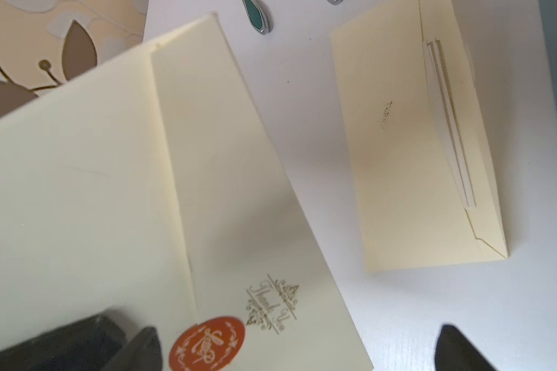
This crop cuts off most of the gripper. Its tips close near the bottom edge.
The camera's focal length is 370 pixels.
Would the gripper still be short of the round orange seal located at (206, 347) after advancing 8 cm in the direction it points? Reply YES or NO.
NO.
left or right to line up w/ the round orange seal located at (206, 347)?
Confirmed: left.
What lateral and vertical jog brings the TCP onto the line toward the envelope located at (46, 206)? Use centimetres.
Just 7.6 cm left and 2.2 cm up.
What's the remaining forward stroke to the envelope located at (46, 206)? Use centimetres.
About 2.8 cm along the axis.
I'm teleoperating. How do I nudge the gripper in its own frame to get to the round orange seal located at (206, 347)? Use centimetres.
You'd move 3.9 cm left, 6.0 cm down and 4.4 cm forward.
